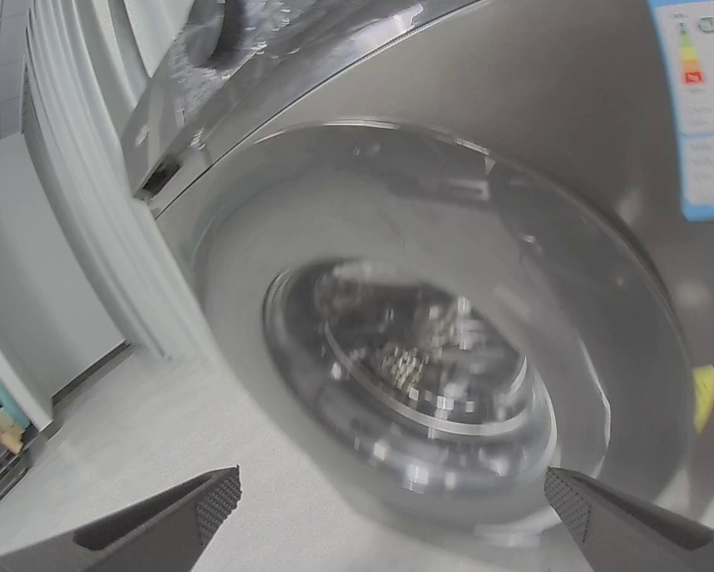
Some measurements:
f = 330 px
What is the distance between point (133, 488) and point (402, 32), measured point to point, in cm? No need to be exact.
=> 159 centimeters
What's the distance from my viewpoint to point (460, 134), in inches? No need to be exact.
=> 6 inches
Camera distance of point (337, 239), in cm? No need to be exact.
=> 24 centimeters
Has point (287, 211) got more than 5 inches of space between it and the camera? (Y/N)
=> Y
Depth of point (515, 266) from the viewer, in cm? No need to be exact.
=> 18 centimeters
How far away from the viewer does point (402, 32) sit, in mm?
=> 136 millimeters
